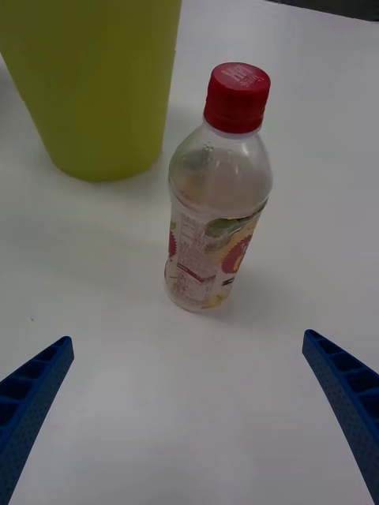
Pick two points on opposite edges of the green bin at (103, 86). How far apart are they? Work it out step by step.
Physical size ≈ 15.6 cm
Edge pixels: (17, 91), (169, 91)
Size in the image = 169 - 17 = 152 px
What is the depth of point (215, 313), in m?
0.29
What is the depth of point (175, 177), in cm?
18.8
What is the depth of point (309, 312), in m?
0.30
